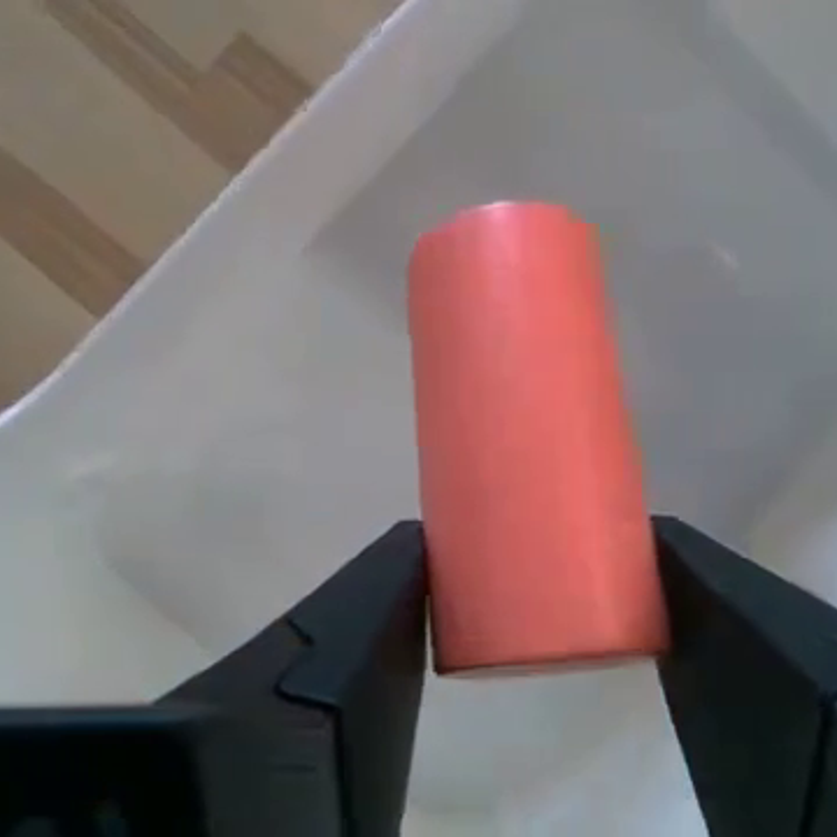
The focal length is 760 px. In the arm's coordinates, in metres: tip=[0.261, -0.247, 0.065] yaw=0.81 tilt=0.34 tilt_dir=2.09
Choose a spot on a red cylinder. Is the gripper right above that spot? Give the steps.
Red cylinder: pixel (545, 589)
Going straight down, the gripper lands at: (540, 548)
Offset right in the image ≈ -0.004 m
Offset up in the image ≈ -0.001 m
Image right, in the arm's axes = (cos(yaw), sin(yaw)) = (cos(0.81), sin(0.81)) = (0.689, 0.724)
Image up, in the arm's axes = (-sin(yaw), cos(yaw)) = (-0.724, 0.689)
Move = offset right × image right + offset up × image up = -0.004 × (0.689, 0.724) + (-0.001) × (-0.724, 0.689) = (-0.002, -0.004) m
Goal = tip + move = (0.261, -0.247) + (-0.002, -0.004) = (0.259, -0.251) m
Length of the move = √((-0.002)² + (-0.004)²) = 0.004 m
Lined up (within 0.02 m)? 0.004 < 0.02, so yes
